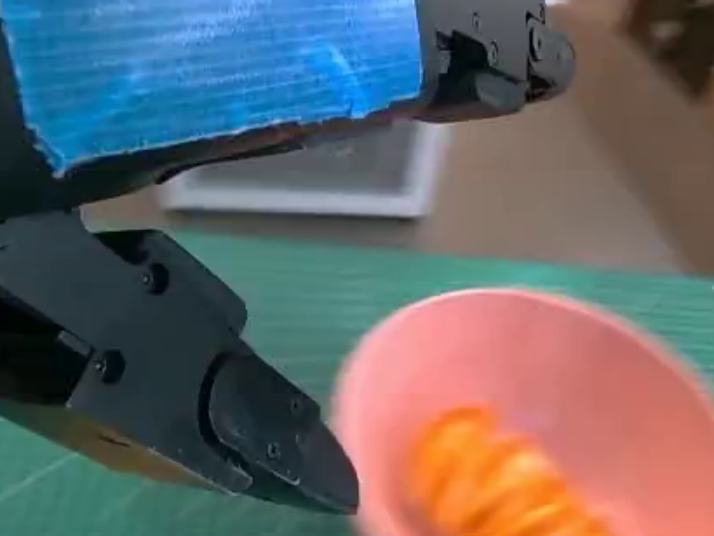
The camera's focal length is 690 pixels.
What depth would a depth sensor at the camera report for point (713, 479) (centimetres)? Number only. 32.4
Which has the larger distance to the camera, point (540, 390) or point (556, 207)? point (556, 207)
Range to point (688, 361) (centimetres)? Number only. 49.6
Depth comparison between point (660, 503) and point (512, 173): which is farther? point (512, 173)
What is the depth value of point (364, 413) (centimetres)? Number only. 32.2
